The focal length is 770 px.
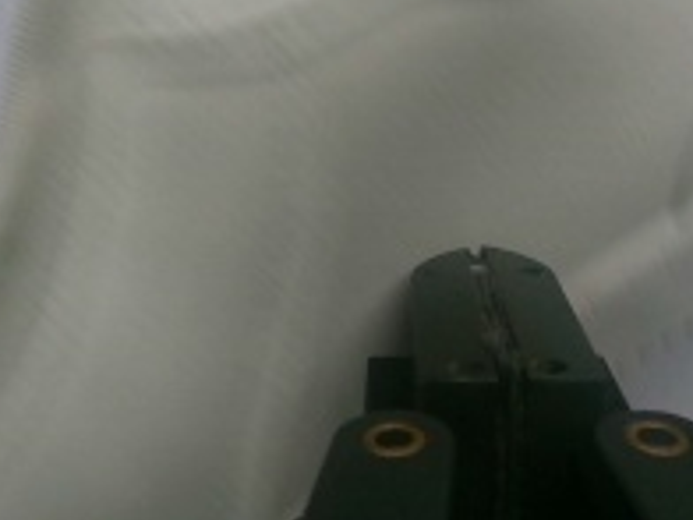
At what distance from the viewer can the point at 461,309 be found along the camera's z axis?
0.095 metres

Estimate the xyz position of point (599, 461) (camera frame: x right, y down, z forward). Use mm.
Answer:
(23, 18, 68)

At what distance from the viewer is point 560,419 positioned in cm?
7.7

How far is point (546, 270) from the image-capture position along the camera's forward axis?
0.111 metres

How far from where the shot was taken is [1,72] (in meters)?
0.245

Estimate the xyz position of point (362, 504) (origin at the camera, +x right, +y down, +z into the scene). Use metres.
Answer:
(0.001, 0.020, 0.064)

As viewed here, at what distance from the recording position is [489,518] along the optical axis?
0.078 metres

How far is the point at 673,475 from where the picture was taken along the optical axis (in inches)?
2.51

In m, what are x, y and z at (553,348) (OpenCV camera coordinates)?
(0.023, 0.010, 0.084)

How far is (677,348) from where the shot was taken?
0.618 ft

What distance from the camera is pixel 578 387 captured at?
77 mm

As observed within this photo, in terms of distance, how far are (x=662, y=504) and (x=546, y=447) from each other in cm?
1.8

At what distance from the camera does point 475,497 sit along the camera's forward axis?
0.078 meters
